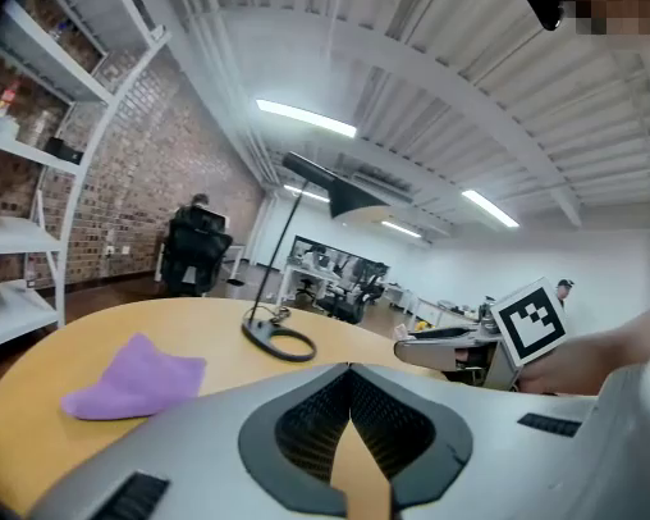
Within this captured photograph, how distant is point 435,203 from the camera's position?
4.013m

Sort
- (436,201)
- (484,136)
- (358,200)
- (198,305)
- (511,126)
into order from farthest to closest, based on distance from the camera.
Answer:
1. (436,201)
2. (484,136)
3. (511,126)
4. (198,305)
5. (358,200)

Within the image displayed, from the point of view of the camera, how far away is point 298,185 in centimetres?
515.8

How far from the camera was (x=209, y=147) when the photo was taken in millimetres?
2600

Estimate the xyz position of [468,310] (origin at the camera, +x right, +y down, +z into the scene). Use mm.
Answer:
(2468, 881, 2765)

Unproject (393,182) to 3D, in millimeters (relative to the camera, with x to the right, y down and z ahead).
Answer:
(1444, -1692, 3880)

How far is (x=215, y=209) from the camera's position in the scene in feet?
11.569

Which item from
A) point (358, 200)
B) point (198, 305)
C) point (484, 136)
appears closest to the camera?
point (358, 200)

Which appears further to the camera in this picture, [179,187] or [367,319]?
[367,319]

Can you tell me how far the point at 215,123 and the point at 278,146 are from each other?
5.698 ft

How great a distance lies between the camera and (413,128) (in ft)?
7.024

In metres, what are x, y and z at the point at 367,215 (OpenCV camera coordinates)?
(0.097, -0.103, 0.436)

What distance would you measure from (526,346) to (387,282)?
6.124 metres

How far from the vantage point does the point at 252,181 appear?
4818 millimetres

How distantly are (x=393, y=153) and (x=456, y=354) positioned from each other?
133.96 inches

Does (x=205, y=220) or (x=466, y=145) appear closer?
(x=205, y=220)

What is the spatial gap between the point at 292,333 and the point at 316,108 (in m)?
3.067

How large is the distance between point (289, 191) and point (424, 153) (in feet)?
12.340

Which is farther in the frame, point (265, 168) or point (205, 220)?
point (265, 168)

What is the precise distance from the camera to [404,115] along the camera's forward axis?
199.3cm

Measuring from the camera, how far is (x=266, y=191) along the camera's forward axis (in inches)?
218.90

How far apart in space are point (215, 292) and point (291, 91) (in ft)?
9.845

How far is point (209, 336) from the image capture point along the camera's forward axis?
1.276 ft
